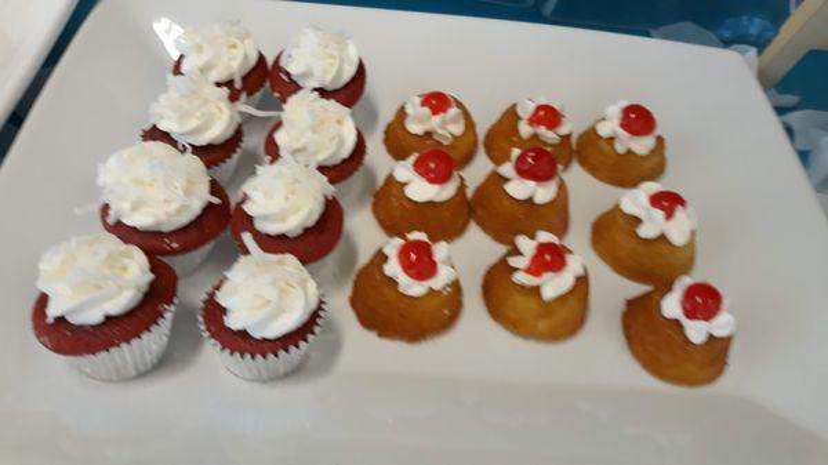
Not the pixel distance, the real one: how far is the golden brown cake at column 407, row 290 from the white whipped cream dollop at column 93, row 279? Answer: 153 mm
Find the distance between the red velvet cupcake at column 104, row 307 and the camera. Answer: 525 mm
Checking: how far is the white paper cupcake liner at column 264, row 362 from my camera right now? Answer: 547 mm
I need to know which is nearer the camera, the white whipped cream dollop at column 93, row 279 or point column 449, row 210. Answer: the white whipped cream dollop at column 93, row 279
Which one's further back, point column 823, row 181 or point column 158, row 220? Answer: point column 823, row 181
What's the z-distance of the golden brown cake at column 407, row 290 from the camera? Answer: 578 mm
